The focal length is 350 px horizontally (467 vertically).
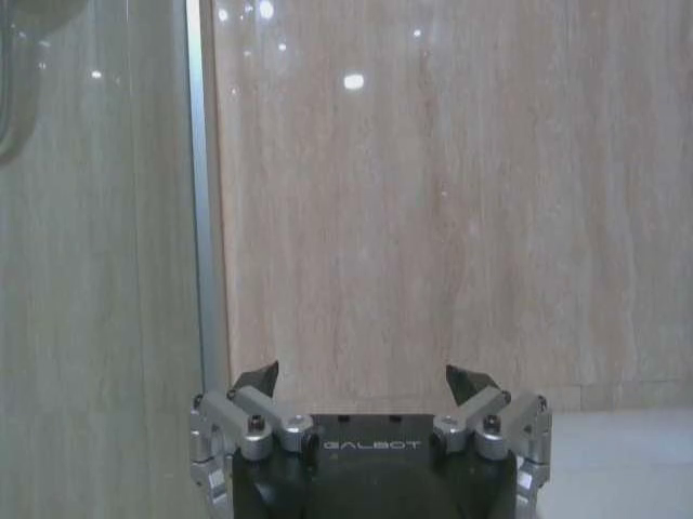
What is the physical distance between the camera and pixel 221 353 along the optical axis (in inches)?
21.49

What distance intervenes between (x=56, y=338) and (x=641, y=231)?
0.949 meters

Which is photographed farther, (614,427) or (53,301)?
(53,301)

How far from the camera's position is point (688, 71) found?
54.4 cm

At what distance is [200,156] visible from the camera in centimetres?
52.1

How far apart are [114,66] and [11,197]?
235 mm

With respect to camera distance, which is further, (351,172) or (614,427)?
(351,172)

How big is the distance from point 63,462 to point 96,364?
0.130 meters

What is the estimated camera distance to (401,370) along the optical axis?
0.570m

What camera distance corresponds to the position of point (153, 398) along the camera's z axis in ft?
1.844

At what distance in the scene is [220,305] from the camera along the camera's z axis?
545 mm

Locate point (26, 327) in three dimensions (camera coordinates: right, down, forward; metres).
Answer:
(-0.532, 0.072, 0.576)

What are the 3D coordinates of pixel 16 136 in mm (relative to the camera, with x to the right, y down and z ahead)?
(-543, -163, 570)

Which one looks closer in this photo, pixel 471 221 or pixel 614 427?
pixel 614 427

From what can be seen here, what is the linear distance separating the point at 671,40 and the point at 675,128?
107 millimetres

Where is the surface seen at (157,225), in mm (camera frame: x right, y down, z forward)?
(-305, -52, 557)

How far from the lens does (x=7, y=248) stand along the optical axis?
1.879 ft

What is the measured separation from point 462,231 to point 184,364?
474mm

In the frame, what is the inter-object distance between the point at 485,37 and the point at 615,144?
24.5cm

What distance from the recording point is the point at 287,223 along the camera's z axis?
1.965 ft

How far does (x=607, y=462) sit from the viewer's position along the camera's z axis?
34.9 cm
